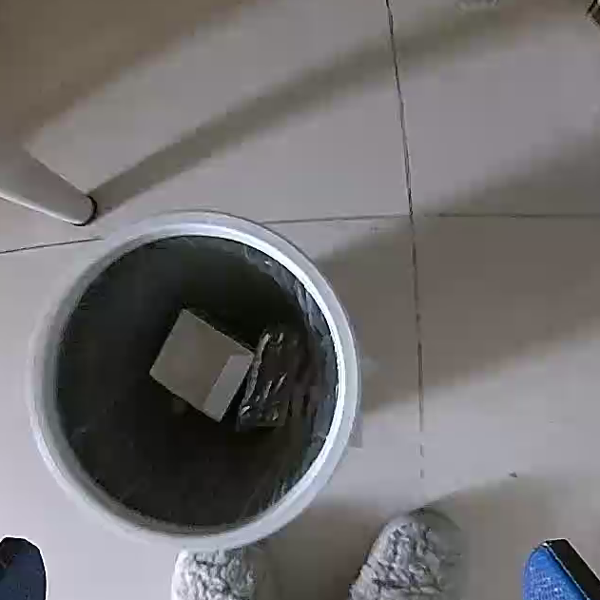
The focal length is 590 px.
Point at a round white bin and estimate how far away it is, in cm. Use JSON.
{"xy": [47, 399], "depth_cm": 43.1}
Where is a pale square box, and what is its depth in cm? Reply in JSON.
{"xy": [201, 365], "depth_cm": 55.5}
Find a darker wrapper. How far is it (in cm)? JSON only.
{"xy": [275, 379], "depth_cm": 56.6}
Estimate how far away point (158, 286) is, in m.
0.509
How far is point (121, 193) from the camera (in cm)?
69.2
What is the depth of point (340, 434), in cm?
40.3
